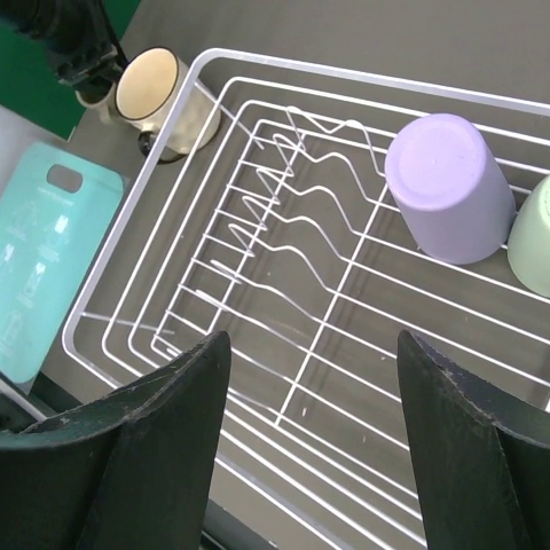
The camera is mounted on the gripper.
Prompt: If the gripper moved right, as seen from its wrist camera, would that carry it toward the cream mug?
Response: no

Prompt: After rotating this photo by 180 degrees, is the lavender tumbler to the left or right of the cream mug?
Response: left

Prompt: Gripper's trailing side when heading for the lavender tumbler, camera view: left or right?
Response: left

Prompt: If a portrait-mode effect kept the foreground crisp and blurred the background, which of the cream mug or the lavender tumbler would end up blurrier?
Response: the cream mug

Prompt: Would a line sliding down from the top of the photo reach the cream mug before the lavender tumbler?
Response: yes

